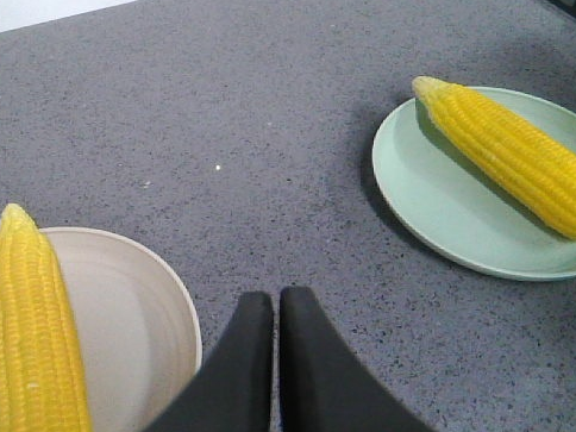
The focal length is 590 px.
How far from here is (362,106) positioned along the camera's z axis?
0.525m

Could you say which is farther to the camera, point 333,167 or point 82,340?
point 333,167

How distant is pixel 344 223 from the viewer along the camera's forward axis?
436mm

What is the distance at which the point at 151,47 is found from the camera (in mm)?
581

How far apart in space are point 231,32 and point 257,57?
0.053m

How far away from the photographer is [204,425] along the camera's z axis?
73mm

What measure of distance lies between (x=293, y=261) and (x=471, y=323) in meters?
0.123

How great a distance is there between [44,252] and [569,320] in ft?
1.112

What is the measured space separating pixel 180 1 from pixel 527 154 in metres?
0.407

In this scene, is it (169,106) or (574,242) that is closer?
(574,242)

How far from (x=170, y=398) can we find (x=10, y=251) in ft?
0.449

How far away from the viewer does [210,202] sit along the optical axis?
44.9 cm

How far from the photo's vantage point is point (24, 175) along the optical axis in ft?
1.526

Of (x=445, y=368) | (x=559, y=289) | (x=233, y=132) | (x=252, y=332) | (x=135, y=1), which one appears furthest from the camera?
(x=135, y=1)

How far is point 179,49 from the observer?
1.903 feet

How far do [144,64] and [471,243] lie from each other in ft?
1.138

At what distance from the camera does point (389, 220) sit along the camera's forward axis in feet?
1.441

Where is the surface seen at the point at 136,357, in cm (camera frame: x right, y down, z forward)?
(-9.3, 8.6, 36.2)

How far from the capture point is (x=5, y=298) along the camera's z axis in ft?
1.137

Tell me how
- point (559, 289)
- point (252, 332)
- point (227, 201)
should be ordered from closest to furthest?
point (252, 332) → point (559, 289) → point (227, 201)

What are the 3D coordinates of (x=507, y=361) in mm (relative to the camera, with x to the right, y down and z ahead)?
(134, 89, 372)

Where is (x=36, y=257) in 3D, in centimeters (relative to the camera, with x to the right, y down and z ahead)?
(-15.7, 2.6, 36.6)

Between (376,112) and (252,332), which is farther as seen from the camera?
(376,112)
